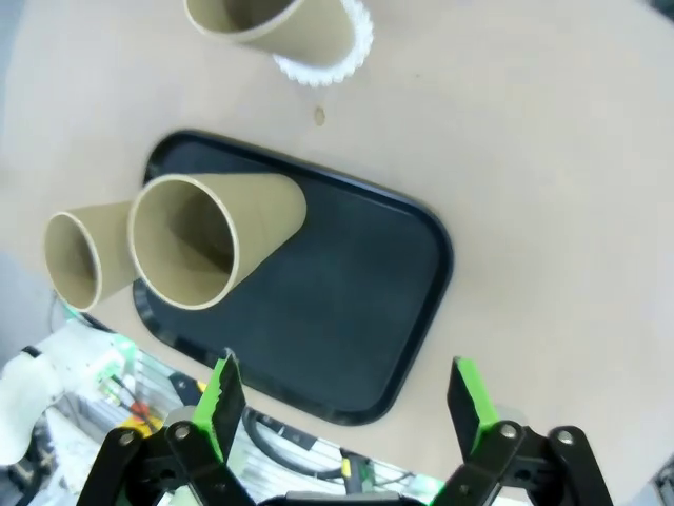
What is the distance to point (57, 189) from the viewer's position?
1.430 feet

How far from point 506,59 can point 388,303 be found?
9.91 inches

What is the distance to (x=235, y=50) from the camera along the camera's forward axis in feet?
1.080

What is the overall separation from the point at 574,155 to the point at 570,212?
0.171 feet

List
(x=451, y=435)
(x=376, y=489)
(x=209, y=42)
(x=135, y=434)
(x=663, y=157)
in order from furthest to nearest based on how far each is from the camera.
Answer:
(x=376, y=489) > (x=451, y=435) > (x=209, y=42) > (x=663, y=157) > (x=135, y=434)

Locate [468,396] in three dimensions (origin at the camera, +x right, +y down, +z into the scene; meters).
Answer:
(0.038, 0.040, 0.107)

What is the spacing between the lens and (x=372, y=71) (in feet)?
1.015

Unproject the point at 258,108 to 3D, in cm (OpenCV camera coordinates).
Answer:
(-8.0, -14.9, 34.2)

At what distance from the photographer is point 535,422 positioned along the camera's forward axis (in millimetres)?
369

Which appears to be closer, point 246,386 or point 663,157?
point 663,157

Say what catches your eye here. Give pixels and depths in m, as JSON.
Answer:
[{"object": "scalloped white paper doily", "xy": [321, 71], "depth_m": 0.318}, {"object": "black rounded-square tray", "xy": [348, 306], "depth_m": 0.375}]

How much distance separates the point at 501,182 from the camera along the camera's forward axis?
0.312m

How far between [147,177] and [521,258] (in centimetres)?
39.8

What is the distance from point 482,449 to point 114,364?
77.0cm

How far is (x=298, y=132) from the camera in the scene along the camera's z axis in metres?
0.341

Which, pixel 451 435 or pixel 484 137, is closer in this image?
pixel 484 137

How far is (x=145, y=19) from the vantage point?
337 mm

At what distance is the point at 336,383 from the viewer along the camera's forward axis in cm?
40.6
